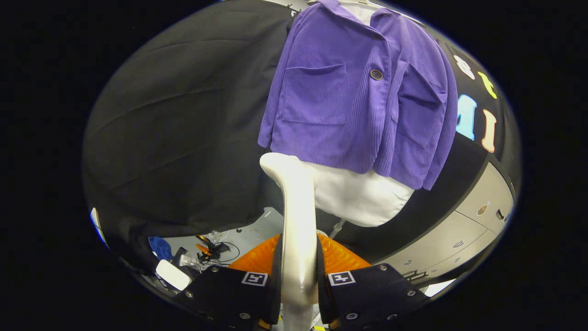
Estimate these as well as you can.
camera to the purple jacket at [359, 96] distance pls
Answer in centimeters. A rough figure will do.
Close to 19 cm.
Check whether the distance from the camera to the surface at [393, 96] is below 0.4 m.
yep
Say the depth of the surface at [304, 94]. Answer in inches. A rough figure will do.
10 in, roughly.
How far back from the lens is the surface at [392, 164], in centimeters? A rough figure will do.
I'd estimate 22 cm.
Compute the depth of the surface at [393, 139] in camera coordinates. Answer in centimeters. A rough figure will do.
17 cm, roughly.
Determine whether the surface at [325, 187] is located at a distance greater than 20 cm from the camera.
yep
